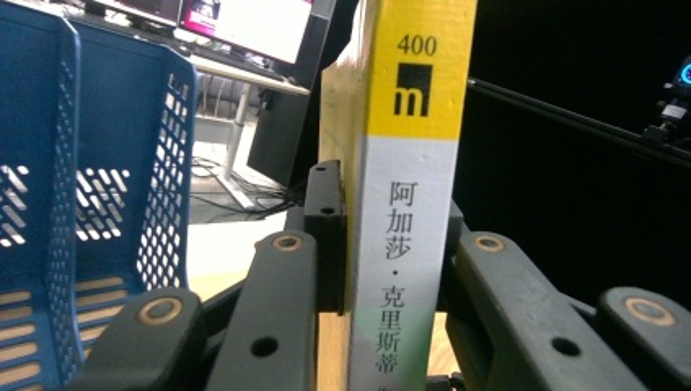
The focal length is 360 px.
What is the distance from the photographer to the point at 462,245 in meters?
0.078

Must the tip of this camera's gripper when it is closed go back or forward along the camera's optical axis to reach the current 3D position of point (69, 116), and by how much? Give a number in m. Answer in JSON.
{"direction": "forward", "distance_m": 0.149}

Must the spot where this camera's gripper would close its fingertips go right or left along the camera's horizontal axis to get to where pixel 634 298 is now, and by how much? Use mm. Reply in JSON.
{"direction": "right", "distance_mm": 39}

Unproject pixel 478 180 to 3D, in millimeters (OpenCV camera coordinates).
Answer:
(513, -61, 1366)

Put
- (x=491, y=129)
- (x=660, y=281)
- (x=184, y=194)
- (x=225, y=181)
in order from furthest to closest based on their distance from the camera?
(x=225, y=181) > (x=491, y=129) > (x=660, y=281) > (x=184, y=194)

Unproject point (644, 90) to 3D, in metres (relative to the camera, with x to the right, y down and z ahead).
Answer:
(0.854, -0.301, 1.002)

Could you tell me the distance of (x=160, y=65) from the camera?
1.142 ft

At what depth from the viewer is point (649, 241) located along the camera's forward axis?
100.9 centimetres

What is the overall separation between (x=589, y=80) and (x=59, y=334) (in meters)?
1.360

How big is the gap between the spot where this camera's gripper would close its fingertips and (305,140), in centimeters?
186.4

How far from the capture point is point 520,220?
126.0cm

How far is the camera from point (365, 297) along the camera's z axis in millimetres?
75

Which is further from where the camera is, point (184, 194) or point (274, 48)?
point (274, 48)

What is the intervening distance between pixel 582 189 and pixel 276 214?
1.475 m

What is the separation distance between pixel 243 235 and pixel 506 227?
3.407 feet

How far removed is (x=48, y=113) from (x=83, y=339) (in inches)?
8.42

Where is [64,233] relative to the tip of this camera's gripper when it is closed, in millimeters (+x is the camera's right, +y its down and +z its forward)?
(-233, 28, 167)

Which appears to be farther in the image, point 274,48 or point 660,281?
point 274,48

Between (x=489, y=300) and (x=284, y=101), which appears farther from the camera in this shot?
(x=284, y=101)

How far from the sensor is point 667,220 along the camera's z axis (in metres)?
0.977

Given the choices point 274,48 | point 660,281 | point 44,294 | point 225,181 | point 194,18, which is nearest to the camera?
point 44,294

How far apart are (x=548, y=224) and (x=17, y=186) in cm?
132.2

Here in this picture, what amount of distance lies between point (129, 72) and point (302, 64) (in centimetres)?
165.2

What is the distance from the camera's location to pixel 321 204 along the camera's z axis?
0.092 m

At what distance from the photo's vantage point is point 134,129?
0.360 metres

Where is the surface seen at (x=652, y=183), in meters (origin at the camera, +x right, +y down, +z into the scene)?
(0.864, -0.035, 0.986)

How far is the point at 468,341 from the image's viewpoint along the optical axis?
73mm
